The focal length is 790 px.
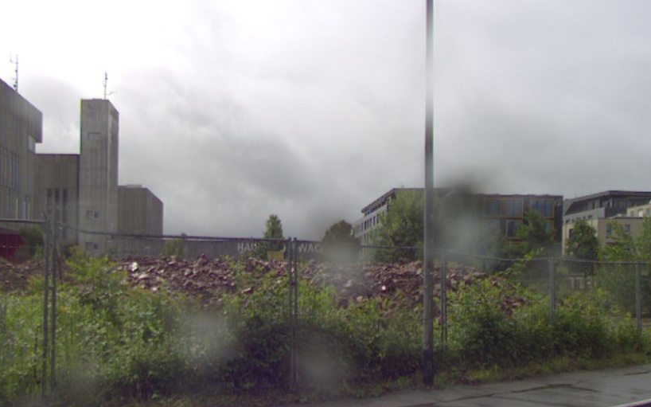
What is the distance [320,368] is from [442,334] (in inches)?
124

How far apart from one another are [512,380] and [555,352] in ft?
8.24

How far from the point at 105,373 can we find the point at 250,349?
6.51 feet

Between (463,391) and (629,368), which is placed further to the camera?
(629,368)

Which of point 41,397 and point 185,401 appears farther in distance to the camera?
point 185,401

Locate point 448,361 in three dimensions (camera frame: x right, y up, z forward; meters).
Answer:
(1.92, -2.43, 12.68)

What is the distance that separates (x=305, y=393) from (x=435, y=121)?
4.45 metres

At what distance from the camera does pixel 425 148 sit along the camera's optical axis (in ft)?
39.4

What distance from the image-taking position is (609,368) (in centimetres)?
1511

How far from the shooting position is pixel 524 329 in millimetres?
14648

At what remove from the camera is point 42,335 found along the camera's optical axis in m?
8.67

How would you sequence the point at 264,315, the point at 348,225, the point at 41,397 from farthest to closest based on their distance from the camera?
1. the point at 348,225
2. the point at 264,315
3. the point at 41,397

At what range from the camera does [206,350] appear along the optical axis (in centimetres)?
939

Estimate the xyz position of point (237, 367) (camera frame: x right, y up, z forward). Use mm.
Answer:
(-1070, -1923, 9460)

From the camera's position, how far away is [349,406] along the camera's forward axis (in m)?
9.31

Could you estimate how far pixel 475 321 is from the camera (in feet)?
44.6

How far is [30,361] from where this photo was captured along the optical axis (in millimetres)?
7798

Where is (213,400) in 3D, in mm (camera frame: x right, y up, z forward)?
(-1302, -2195, 8957)

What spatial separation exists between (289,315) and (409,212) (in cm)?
5059

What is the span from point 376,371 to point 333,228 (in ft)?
188

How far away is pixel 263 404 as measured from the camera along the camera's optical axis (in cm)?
903

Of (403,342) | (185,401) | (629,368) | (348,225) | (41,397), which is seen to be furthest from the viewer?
(348,225)

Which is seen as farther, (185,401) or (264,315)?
(264,315)
